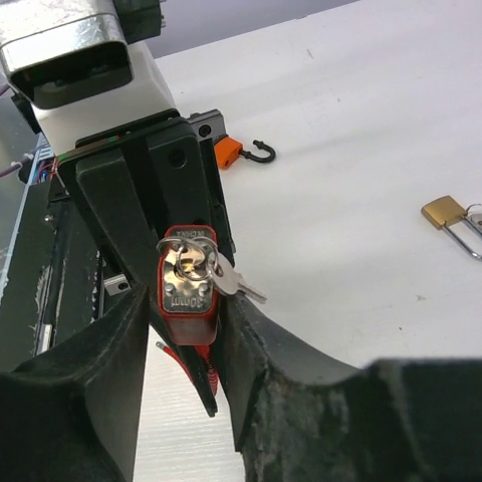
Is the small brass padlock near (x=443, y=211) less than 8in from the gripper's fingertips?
No.
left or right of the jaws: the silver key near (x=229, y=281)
right
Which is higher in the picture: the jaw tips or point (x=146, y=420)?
The jaw tips.
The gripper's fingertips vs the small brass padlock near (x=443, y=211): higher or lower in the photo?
Lower.
